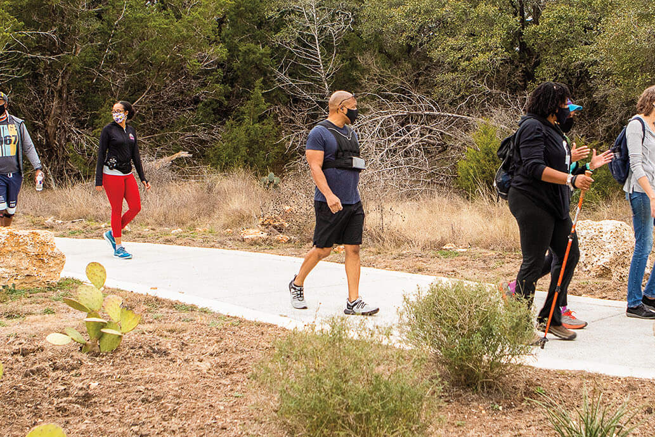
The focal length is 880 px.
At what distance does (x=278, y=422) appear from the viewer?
13.1 ft

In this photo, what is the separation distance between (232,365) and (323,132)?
1946 millimetres

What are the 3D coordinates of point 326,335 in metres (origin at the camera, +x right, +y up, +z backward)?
(0.01, -0.53, -4.22)

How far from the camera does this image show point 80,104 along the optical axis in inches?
1042

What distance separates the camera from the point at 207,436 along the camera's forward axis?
4355 millimetres

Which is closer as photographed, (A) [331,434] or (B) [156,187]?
(A) [331,434]

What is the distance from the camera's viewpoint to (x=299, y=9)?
29.4 metres

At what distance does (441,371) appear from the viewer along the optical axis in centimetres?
517

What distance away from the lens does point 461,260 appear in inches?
386

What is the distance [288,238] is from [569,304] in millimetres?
5311

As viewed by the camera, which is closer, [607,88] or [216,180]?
[216,180]

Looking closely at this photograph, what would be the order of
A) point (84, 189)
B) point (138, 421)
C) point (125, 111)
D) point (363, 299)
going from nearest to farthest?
point (138, 421) → point (363, 299) → point (125, 111) → point (84, 189)

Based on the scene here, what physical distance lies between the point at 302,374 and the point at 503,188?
2556mm

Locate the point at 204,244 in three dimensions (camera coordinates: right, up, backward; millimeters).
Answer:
(-1553, -304, -11534)

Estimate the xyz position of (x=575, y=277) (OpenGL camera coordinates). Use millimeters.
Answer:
(2506, -589, -8799)

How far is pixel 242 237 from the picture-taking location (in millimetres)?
12089

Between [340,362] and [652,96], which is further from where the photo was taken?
[652,96]

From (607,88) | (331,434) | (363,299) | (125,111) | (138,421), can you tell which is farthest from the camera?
(607,88)

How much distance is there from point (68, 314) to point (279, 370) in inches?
127

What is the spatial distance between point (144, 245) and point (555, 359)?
677 cm

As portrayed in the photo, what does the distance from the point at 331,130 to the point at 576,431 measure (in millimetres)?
3243

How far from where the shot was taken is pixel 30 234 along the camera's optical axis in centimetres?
809

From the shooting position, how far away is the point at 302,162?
74.7 ft
